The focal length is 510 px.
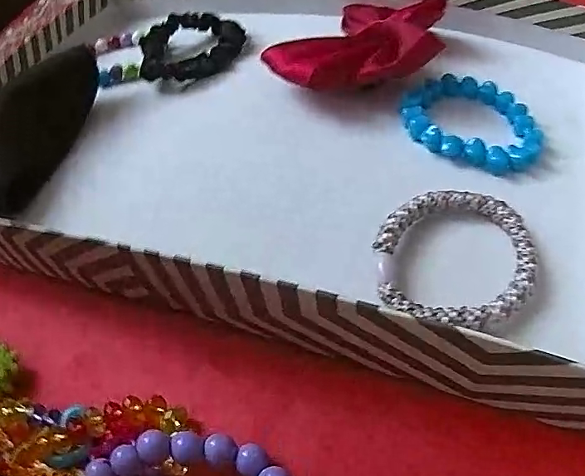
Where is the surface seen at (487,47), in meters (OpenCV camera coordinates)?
(0.107, -0.113, 0.262)

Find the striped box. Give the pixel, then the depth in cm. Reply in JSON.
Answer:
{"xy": [274, 296], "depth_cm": 13.0}

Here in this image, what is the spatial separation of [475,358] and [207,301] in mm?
78

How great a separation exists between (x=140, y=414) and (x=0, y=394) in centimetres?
6.2

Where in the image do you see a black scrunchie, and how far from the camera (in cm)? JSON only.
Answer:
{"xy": [191, 42], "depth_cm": 30.5}

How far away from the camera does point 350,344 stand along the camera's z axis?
0.14m

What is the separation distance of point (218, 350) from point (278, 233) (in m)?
0.05

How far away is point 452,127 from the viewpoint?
216 millimetres

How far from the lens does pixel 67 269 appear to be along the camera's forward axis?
17.2 cm

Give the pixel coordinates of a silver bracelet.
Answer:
(456, 258)

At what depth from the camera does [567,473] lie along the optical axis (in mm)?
118

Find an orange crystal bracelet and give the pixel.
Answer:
(75, 429)

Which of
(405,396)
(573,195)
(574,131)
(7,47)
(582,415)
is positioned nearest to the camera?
(582,415)

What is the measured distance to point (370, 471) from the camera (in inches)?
5.03

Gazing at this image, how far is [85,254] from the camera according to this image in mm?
155

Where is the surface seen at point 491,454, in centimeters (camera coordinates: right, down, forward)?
(5.7, 5.8, 12.6)

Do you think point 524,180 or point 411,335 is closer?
point 411,335

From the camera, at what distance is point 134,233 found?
198 millimetres

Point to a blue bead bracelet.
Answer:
(473,125)

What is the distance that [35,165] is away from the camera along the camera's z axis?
0.731 ft

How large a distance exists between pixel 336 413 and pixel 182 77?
0.652 feet

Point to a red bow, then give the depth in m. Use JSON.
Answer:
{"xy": [357, 46], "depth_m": 0.225}

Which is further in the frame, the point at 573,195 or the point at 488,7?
the point at 488,7
